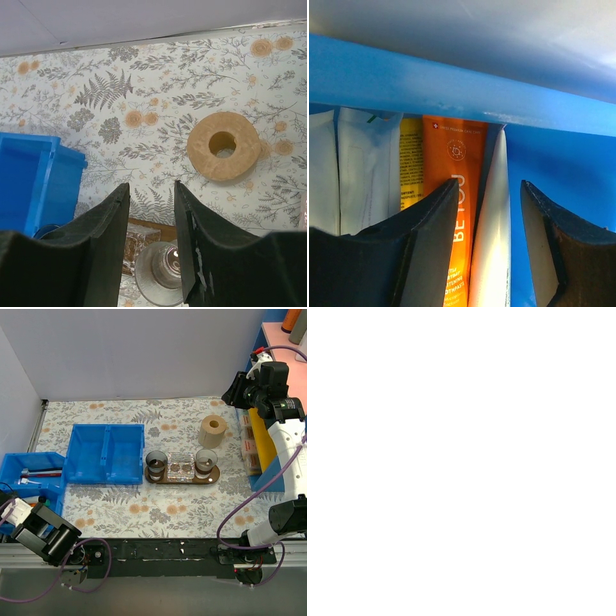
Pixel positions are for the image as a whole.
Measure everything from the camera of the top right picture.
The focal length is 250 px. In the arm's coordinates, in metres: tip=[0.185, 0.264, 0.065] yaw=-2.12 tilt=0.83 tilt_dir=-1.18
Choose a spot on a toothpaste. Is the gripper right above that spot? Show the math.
Toothpaste: at (410, 160)
Spot straight below the gripper: (484, 184)
Error right in the image: about -0.037 m
Error up in the image: about 0.015 m
Image right, in the arm's axes = (cos(yaw), sin(yaw)) = (cos(-2.12), sin(-2.12)) = (-0.522, -0.853)
Image up, in the arm's axes = (-sin(yaw), cos(yaw)) = (0.853, -0.522)
Move = error right * image right + error up * image up = -0.037 * (-0.522, -0.853) + 0.015 * (0.853, -0.522) = (0.032, 0.024) m
Target = tip + move = (0.185, 0.264) + (0.032, 0.024) = (0.217, 0.288) m
Distance to move = sqrt(0.032^2 + 0.024^2) = 0.040 m
Lined up (within 0.02 m)? 0.040 >= 0.02, so no
